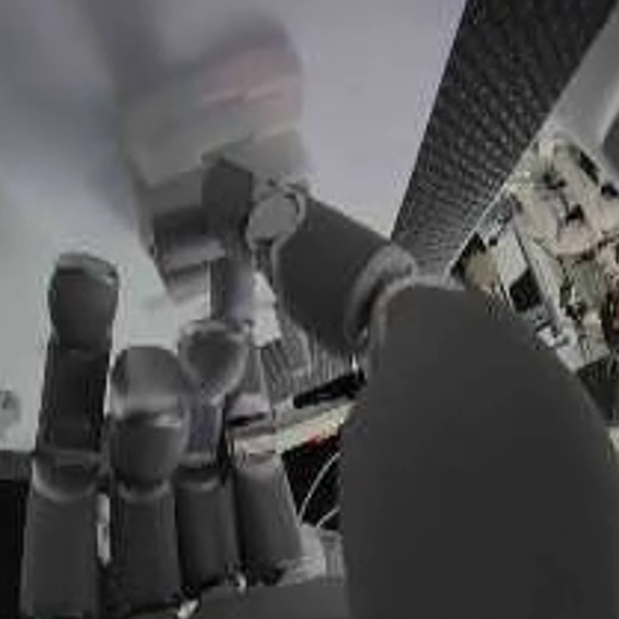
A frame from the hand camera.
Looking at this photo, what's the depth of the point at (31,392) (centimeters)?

23.5cm

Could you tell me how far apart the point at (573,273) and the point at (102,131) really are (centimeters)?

288.0cm

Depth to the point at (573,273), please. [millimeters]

2327mm

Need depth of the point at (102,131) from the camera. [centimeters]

11.1cm

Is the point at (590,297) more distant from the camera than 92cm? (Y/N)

Y

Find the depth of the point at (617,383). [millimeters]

2240mm

